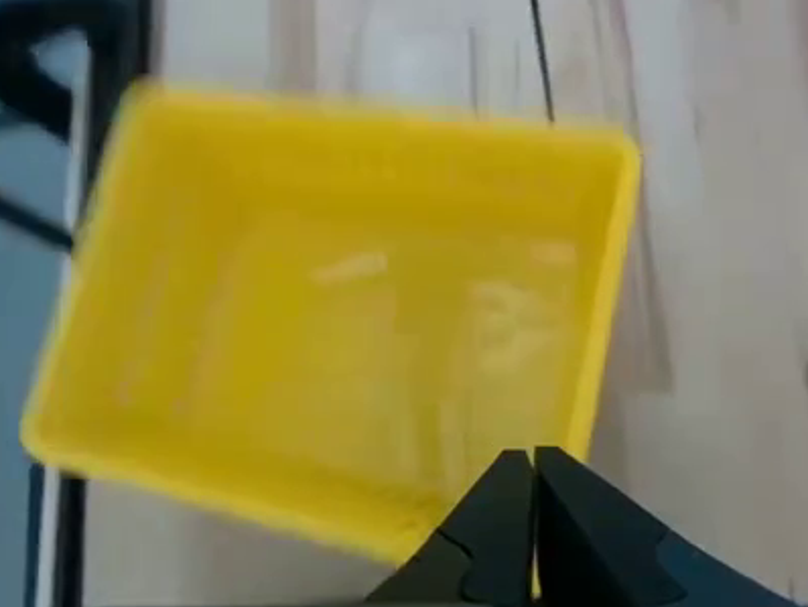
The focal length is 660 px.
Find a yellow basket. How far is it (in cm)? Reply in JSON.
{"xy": [335, 309], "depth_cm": 23.5}
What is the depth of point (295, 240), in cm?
24.0
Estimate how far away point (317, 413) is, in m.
0.228
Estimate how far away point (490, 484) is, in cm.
9.1
